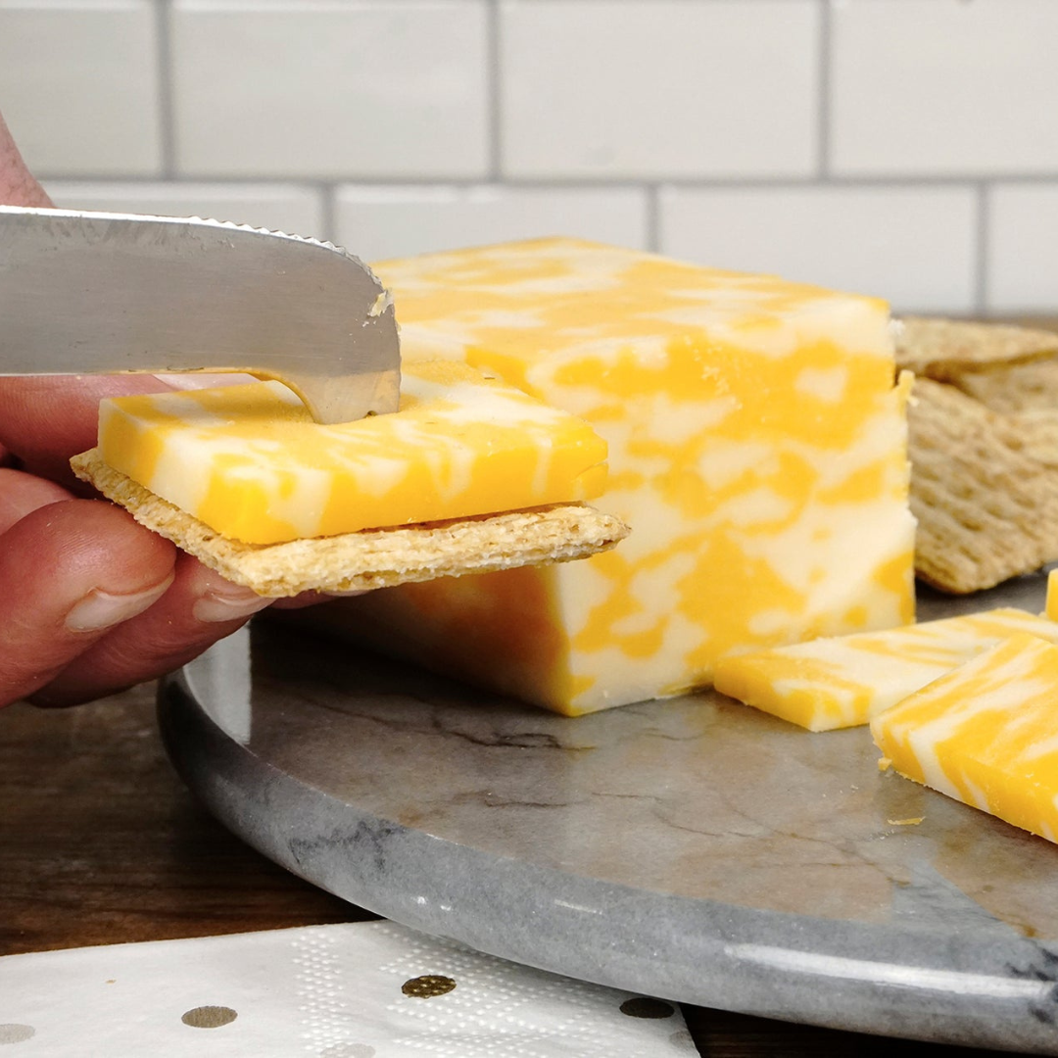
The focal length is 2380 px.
How wide does the cut cheese piece at column 685, row 463 measure in inches? A rough figure will do.
Answer: 2
Check the length of the cracker at column 367, row 546. Measure in inches. A rough figure will do.
Answer: 2
Distance from the cut cheese piece at column 685, row 463 to the cracker at column 367, row 546 in inches? A rough figure will do.
Answer: 3
